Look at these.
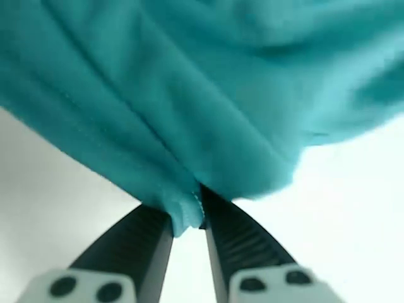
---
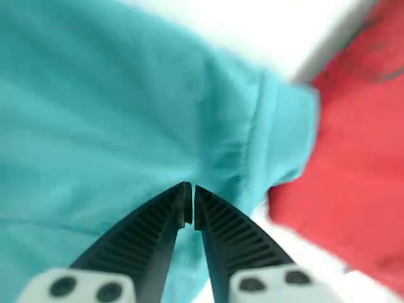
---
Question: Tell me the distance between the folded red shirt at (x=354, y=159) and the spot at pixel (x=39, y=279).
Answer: approximately 12.2 cm

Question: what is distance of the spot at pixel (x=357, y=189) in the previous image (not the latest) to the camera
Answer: approximately 12.5 cm

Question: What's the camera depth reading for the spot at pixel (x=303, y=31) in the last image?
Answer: approximately 13.4 cm

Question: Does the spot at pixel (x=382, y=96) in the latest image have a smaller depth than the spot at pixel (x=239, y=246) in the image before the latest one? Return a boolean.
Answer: false

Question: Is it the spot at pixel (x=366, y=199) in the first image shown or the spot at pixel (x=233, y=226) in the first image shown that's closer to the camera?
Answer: the spot at pixel (x=233, y=226) in the first image shown

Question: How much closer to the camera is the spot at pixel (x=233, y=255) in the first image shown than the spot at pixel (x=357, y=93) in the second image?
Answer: 3.2 cm

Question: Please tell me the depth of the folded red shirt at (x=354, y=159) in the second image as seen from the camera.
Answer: approximately 12.5 cm

